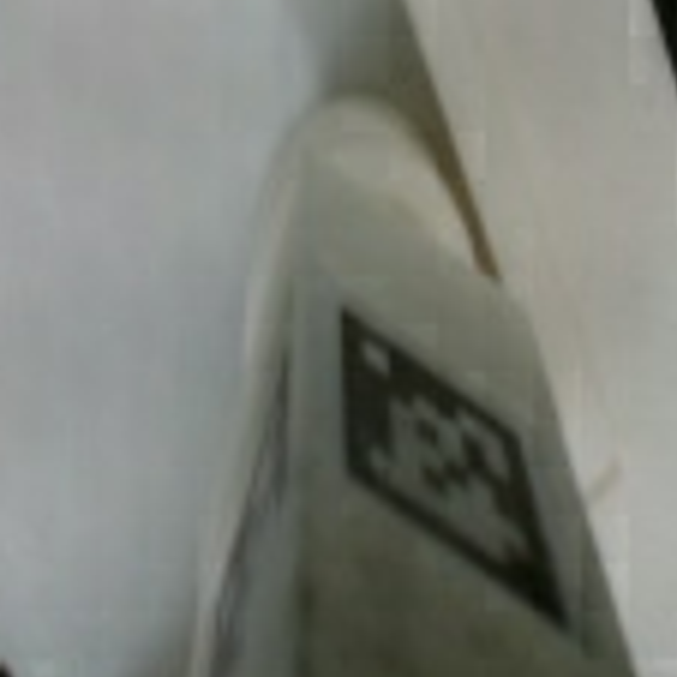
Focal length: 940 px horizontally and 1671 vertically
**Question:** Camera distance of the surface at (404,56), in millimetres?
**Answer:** It's 145 millimetres away.

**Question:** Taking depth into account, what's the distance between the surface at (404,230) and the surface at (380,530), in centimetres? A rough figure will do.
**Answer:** About 5 centimetres.

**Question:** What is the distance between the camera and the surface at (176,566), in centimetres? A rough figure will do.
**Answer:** About 16 centimetres from the camera.

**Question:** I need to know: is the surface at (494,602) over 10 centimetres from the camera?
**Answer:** no

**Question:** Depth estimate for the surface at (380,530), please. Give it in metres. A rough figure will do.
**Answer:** Its depth is about 0.07 metres.

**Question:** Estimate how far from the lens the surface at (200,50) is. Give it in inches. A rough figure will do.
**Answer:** 6 inches.

